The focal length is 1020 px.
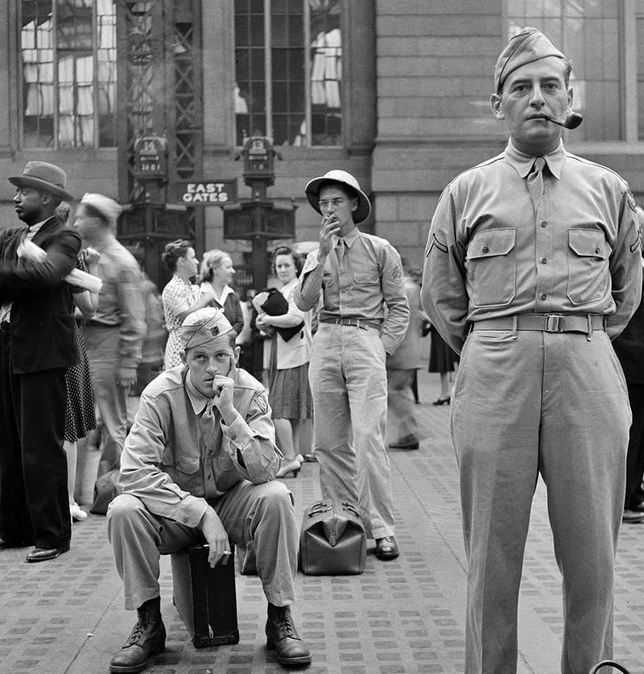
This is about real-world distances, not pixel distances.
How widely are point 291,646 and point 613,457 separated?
165 cm

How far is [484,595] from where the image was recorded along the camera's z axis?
3.25m

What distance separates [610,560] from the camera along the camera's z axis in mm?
3215

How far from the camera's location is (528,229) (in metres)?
3.21

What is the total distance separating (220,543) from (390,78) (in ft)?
56.7

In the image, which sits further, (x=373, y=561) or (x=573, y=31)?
(x=573, y=31)

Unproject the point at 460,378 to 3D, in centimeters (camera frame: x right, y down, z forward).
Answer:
(46, 14, 335)

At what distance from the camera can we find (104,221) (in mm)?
7247

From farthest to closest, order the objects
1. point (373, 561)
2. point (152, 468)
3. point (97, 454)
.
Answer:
point (97, 454) → point (373, 561) → point (152, 468)

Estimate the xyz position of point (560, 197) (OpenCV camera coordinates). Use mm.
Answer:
(759, -444, 3234)

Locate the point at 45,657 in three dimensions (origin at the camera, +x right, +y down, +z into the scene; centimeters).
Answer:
(-117, 136, 433)

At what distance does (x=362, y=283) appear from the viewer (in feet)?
20.1

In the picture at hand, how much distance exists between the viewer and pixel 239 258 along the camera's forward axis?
1750 cm

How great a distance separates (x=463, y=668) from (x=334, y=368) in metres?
2.33

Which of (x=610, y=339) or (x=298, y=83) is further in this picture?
(x=298, y=83)

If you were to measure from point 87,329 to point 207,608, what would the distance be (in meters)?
3.48

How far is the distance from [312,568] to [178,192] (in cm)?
1361

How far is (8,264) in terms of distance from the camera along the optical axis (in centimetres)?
593

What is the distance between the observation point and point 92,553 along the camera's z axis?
6.15 m

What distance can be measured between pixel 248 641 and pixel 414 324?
263 inches

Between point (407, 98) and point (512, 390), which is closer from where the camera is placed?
point (512, 390)

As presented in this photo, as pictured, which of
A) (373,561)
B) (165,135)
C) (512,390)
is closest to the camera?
(512,390)

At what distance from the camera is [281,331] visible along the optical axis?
927 centimetres
